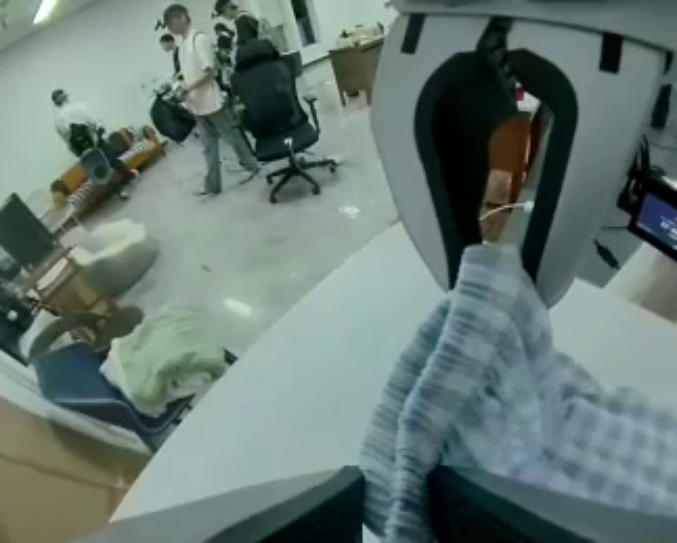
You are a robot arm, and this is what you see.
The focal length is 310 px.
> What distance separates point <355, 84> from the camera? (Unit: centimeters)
374.3 cm
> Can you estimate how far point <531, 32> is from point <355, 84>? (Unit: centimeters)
429.7 cm
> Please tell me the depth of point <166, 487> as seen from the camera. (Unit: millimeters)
238 mm
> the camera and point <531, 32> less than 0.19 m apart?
Yes
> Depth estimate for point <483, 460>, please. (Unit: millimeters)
86 mm
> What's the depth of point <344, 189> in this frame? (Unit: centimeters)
245.8 cm
